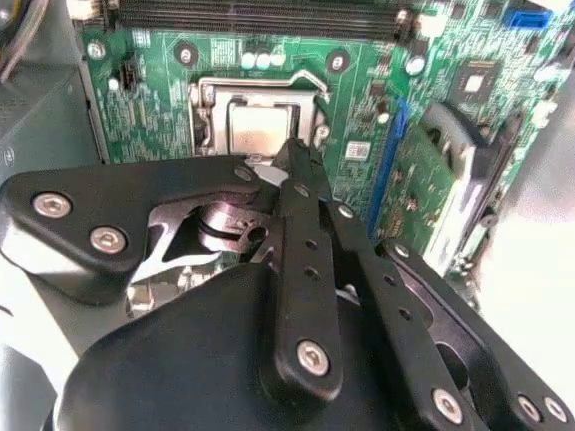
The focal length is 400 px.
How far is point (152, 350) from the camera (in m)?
0.06
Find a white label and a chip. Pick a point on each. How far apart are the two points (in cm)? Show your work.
White label: at (357, 151), depth ≈ 23.0 cm
Chip: at (473, 85), depth ≈ 20.3 cm
Gap in the image plane ≈ 6.3 cm
Depth gap = 23.0 − 20.3 = 2.7 cm
Distance = √(gap in the image plane² + depth gap²) = √(6.3² + 2.7²) = 6.9 cm
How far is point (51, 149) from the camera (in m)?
0.18
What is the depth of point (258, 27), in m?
0.18
